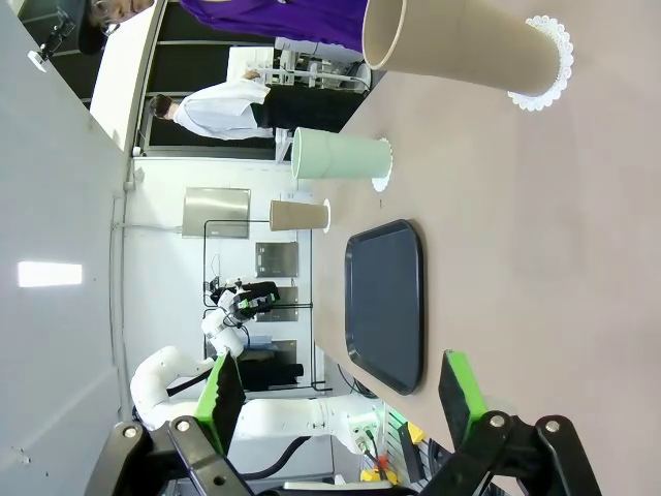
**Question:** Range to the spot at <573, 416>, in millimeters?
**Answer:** About 245 millimeters.

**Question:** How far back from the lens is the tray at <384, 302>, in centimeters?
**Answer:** 63.0 centimeters from the camera.

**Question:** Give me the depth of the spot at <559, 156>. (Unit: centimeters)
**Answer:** I'd estimate 27.1 centimeters.

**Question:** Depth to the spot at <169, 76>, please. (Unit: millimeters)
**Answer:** 4296 millimeters or so.

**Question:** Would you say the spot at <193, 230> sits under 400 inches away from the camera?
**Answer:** yes

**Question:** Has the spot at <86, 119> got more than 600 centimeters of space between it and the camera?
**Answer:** no

